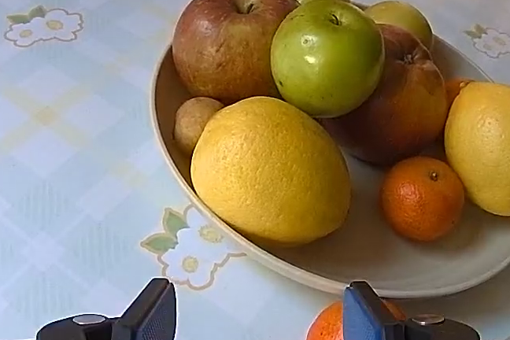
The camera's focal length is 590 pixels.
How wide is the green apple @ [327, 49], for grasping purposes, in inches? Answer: I'd say 1.7in.
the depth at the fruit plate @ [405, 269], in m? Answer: That's 0.245m.
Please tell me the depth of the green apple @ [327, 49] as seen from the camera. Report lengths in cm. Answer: It's roughly 21.5cm from the lens.
